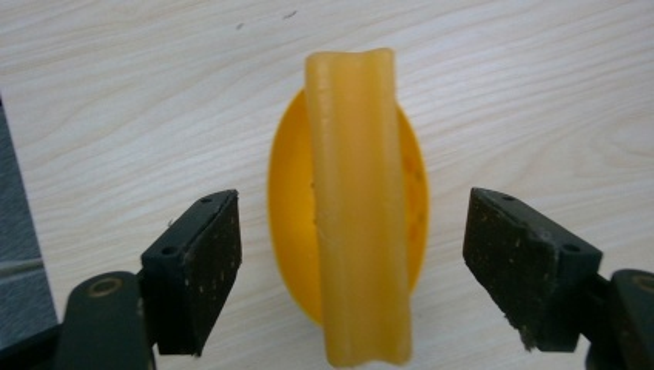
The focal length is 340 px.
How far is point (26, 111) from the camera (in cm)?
20.8
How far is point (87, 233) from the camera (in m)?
0.206
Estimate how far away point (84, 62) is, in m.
0.211
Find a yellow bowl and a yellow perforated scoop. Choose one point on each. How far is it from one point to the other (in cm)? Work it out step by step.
Yellow bowl: at (292, 204), depth ~ 16.7 cm
Yellow perforated scoop: at (361, 339), depth ~ 11.8 cm
Offset in the image plane ~ 5.4 cm
Depth offset = 16.7 - 11.8 = 4.9 cm
Straight-line distance = sqrt(offset in the image plane**2 + depth offset**2) = sqrt(5.4**2 + 4.9**2) = 7.3 cm
